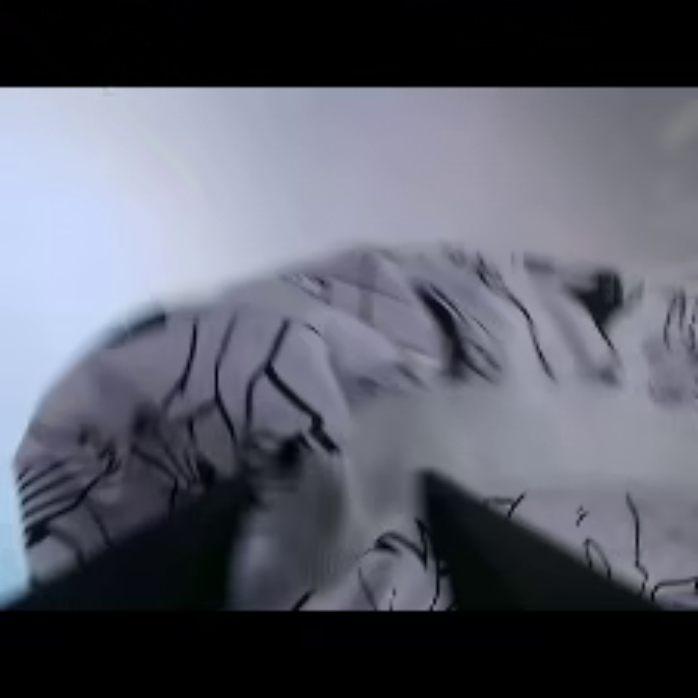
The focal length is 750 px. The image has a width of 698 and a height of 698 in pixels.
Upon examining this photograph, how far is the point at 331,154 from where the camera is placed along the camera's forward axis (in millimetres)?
309

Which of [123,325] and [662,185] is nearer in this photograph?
[123,325]

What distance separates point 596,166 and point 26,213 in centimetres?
26.6

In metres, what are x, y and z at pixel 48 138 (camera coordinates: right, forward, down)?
(-0.097, 0.263, -0.078)

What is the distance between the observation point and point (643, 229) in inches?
15.04

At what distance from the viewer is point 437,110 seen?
1.086 ft

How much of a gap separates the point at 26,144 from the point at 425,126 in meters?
0.165

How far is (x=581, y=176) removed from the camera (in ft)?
1.201

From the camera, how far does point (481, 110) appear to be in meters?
0.341

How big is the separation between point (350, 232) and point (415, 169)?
0.044 meters

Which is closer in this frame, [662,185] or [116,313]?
[116,313]

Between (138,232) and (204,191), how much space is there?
0.099 feet

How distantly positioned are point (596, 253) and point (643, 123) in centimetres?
7.6

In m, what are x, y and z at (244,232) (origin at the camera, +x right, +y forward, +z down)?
(-0.032, 0.294, -0.051)

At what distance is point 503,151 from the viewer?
347mm

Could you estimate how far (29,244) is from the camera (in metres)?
0.262

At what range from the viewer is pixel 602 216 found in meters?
0.371

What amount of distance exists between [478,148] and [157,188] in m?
0.150

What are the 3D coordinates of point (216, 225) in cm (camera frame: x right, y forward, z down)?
(-4.2, 29.0, -5.3)

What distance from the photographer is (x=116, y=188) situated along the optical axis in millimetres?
273
